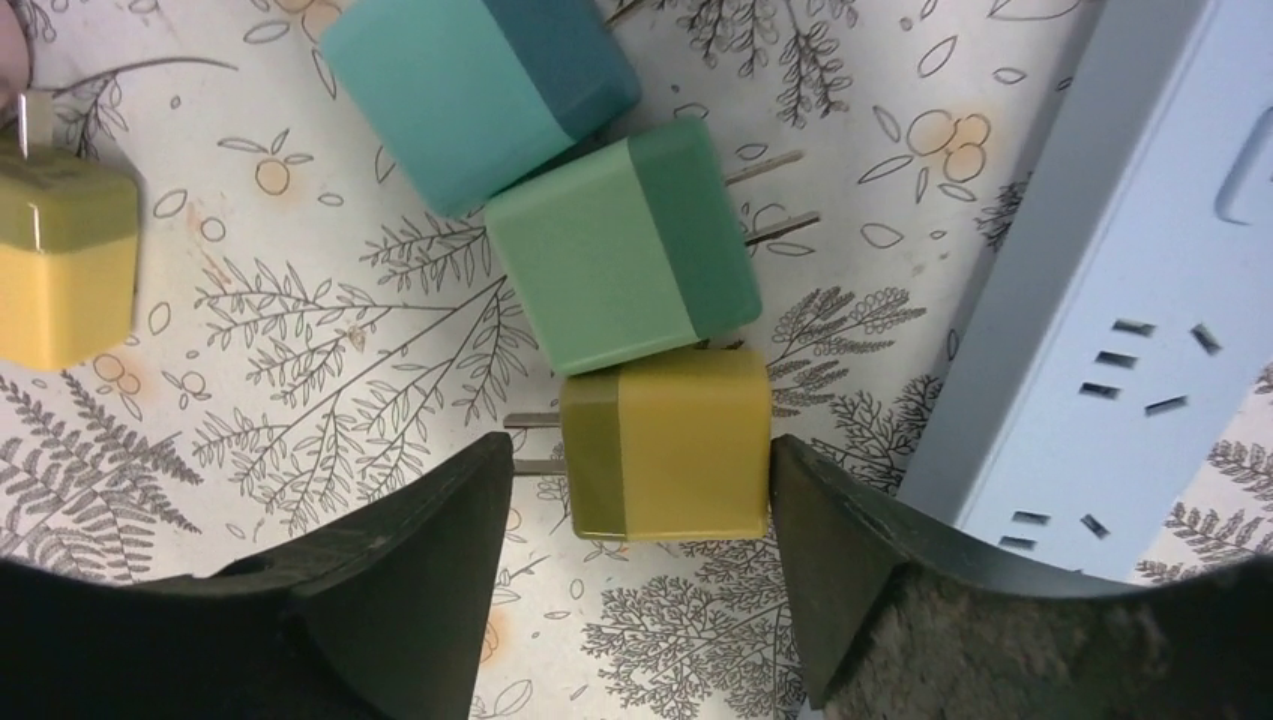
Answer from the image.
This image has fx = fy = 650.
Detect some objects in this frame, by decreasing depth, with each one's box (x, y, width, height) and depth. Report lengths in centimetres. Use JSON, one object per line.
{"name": "green block", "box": [486, 118, 275, 257], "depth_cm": 12.2}
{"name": "teal block", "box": [321, 0, 252, 216], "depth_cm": 11.5}

